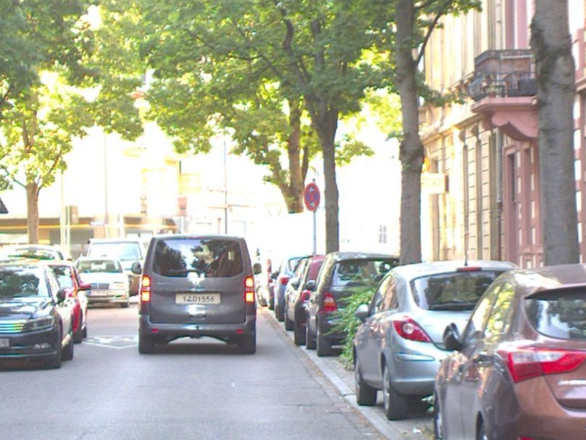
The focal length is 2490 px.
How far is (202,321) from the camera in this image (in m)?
38.3

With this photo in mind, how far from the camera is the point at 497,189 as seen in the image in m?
59.3

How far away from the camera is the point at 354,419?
23877mm

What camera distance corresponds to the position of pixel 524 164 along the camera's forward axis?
53429 mm

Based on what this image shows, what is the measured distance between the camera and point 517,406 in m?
13.5

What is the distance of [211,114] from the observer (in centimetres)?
6998

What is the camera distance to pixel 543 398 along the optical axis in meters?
13.4
